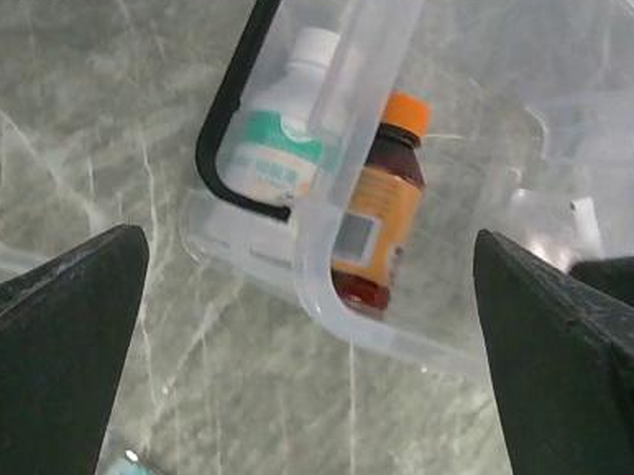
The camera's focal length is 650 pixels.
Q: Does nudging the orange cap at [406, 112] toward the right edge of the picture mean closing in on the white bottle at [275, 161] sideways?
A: no
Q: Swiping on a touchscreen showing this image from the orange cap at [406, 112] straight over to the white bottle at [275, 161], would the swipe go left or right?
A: left
